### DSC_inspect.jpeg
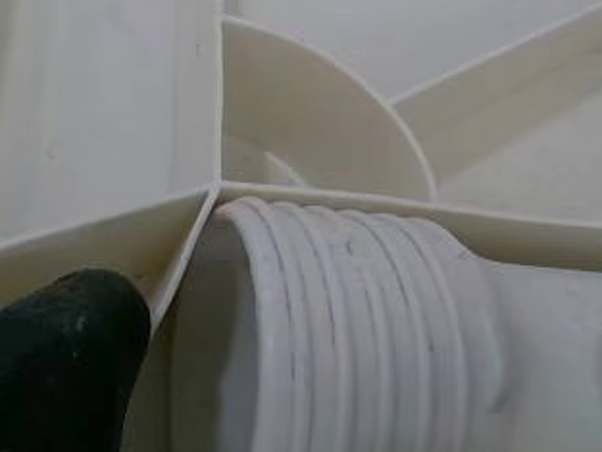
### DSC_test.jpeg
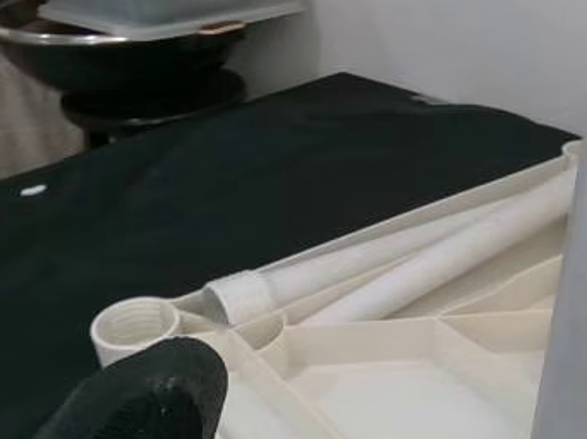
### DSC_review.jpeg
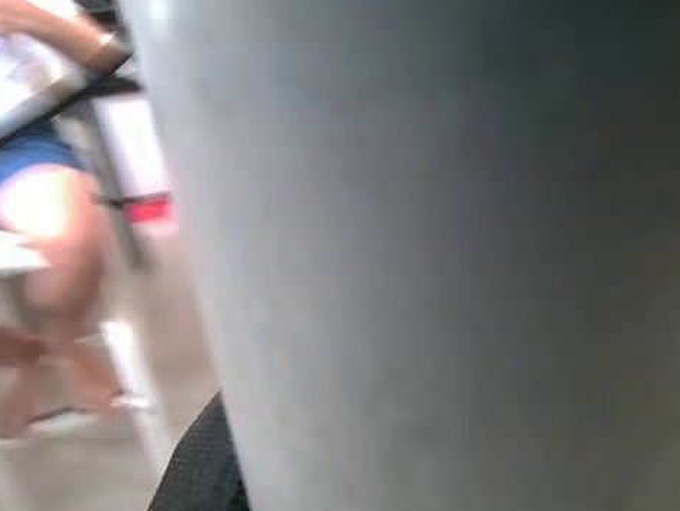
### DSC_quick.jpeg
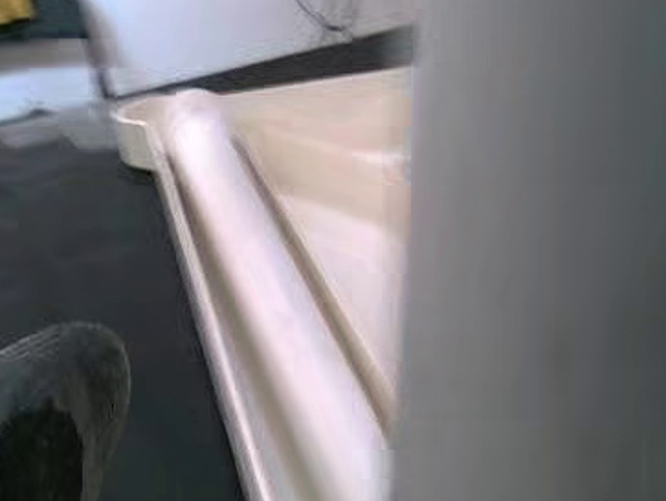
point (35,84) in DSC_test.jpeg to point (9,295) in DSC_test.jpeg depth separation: 53.8 cm.
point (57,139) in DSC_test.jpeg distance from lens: 112.7 cm.
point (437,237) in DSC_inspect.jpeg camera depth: 12.1 cm.
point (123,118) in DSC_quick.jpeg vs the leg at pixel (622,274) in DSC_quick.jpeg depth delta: 41.7 cm.
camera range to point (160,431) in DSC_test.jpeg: 8.1 cm.
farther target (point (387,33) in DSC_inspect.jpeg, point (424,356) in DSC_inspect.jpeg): Point (387,33) in DSC_inspect.jpeg.
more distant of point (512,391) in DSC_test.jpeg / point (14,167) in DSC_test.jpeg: Point (14,167) in DSC_test.jpeg.
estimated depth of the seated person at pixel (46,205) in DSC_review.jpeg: 96.8 cm.
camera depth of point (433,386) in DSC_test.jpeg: 40.5 cm.
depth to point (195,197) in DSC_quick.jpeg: 36.1 cm.
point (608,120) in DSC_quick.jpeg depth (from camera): 8.3 cm.
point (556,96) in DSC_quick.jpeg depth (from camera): 8.7 cm.
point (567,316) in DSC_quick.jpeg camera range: 9.3 cm.
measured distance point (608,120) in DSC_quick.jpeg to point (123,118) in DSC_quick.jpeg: 46.1 cm.
